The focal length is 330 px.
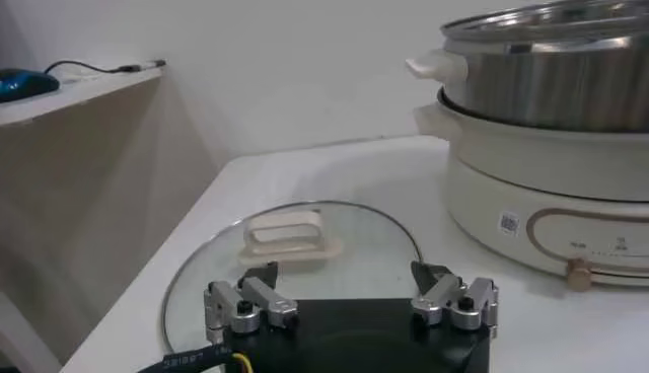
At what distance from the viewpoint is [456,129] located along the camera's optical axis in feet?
1.078

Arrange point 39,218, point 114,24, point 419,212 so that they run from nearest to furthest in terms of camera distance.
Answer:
point 419,212
point 114,24
point 39,218

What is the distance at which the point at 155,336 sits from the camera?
1.053 ft

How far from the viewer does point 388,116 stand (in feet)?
2.202

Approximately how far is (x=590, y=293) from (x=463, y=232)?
130 millimetres

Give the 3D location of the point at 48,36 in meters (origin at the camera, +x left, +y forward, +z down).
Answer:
(0.541, 0.638, -0.295)

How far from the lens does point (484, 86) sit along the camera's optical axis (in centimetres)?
28.6

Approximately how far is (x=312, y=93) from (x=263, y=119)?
4.60 inches

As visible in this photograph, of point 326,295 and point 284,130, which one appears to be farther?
point 284,130

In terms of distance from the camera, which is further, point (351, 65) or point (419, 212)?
point (351, 65)

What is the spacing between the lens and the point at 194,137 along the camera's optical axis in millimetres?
713

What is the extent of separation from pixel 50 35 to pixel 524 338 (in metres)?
0.890

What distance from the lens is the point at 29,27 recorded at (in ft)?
2.075

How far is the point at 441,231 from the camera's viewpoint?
15.67 inches

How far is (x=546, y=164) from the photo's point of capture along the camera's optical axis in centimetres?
26.9

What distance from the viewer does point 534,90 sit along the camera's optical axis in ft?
0.817

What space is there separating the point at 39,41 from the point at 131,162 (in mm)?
277

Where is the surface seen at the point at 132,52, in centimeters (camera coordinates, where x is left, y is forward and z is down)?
(38.0, 64.2, -26.7)

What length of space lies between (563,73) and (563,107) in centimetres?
2.5

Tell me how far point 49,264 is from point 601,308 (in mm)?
1164

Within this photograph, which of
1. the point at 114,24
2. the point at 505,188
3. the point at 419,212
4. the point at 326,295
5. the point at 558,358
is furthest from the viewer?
the point at 114,24

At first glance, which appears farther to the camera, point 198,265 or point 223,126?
point 223,126

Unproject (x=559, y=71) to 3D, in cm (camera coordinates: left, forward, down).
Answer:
(-16.3, 23.2, -8.3)
